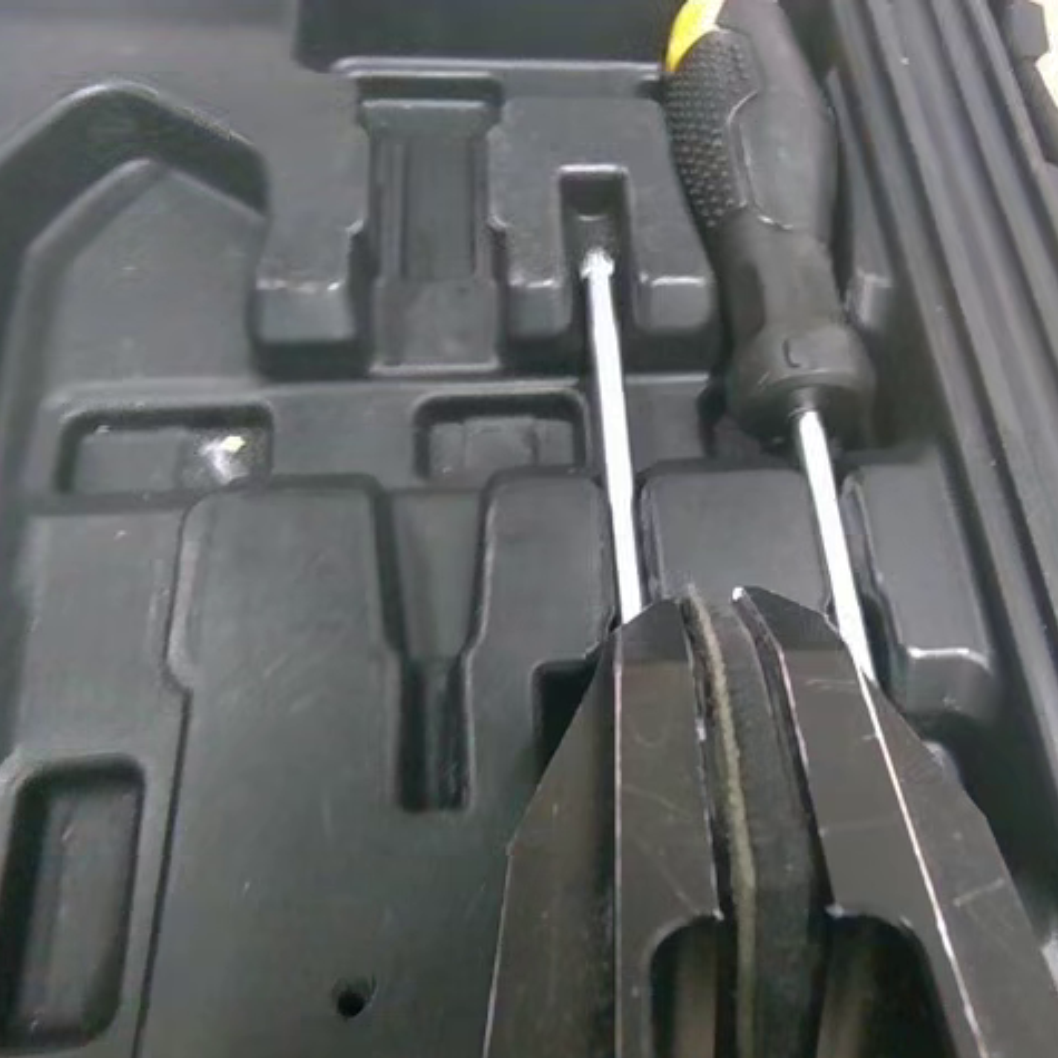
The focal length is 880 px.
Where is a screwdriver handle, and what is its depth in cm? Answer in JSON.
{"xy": [749, 116], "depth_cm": 12.7}
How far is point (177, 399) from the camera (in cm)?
11.7
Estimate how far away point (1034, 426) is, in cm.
10.6
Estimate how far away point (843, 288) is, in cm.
12.4
